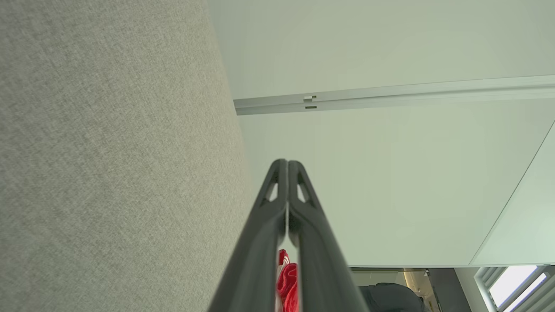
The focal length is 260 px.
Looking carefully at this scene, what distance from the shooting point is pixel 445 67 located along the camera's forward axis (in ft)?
2.150

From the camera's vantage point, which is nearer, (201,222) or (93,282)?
(93,282)

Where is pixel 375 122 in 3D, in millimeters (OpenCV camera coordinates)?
(297, -102, 779)

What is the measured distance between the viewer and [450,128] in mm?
776

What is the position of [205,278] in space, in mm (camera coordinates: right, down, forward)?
(-76, 130, 275)

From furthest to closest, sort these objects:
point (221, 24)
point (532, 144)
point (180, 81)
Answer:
point (532, 144), point (221, 24), point (180, 81)

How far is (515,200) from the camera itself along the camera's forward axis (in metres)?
0.934

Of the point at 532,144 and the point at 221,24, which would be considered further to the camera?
the point at 532,144

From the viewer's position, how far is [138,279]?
0.183m

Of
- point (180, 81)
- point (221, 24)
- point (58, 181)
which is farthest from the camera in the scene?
point (221, 24)

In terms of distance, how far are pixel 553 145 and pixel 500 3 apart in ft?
1.710

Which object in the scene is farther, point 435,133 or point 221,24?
point 435,133

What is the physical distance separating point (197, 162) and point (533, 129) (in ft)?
3.212

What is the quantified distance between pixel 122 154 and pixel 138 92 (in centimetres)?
4.7

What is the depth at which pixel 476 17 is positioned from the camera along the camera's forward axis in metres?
0.575

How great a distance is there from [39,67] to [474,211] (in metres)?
1.258

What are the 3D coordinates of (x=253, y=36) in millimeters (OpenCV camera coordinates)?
(-59, -296, 641)

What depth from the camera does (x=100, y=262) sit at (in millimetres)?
153

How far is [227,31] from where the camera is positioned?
0.637 metres

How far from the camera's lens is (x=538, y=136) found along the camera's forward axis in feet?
2.488

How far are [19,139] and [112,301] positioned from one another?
0.112m

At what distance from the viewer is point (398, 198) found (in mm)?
995
